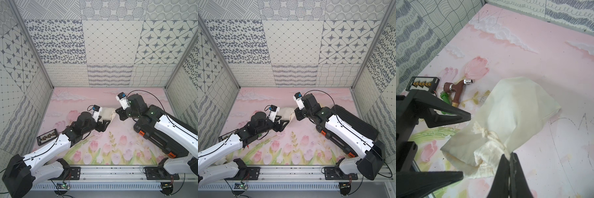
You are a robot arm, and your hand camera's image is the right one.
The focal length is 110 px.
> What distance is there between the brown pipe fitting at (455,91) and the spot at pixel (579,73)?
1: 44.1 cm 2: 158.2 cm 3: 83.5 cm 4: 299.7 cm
1
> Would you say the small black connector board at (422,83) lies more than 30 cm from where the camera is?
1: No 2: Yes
2
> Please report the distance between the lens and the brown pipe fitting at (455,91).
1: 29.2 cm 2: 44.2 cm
2
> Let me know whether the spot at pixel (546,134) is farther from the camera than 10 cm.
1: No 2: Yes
2
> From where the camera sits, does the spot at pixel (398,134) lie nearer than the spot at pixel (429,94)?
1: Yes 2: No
1
